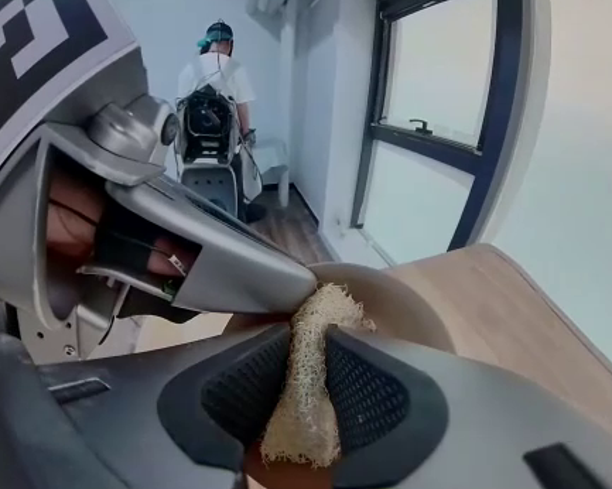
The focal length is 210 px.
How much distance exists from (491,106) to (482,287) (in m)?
0.67

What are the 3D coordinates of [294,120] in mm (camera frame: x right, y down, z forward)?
(-120, -1237, 1913)

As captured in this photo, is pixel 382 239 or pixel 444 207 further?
pixel 382 239

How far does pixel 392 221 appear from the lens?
53.52 inches

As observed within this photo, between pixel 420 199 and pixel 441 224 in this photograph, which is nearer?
pixel 441 224

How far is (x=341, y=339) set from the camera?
9.6 centimetres

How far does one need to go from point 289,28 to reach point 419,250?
1973 millimetres

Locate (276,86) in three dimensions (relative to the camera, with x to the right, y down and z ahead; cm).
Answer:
(-30.9, -156.0, 176.7)

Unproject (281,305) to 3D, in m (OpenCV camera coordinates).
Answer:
(-0.012, 0.031, 0.107)

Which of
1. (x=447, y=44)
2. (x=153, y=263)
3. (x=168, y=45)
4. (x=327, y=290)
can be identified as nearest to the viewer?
(x=153, y=263)

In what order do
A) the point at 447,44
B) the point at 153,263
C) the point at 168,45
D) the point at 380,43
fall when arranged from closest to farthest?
1. the point at 153,263
2. the point at 447,44
3. the point at 380,43
4. the point at 168,45

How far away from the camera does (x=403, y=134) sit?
1.04m

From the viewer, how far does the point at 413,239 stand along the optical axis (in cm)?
117.8

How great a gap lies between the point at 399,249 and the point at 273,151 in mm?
1218

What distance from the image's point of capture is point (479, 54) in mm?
506

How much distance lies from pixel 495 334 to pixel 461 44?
44.03 inches

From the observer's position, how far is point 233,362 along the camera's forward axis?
2.81 inches

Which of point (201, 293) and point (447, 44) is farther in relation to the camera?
point (447, 44)

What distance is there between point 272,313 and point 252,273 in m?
0.03

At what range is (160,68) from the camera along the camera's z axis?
139.2 centimetres

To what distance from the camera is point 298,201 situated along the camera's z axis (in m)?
2.36

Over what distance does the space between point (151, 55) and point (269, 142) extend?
59.12 inches

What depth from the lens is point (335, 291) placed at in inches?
4.97
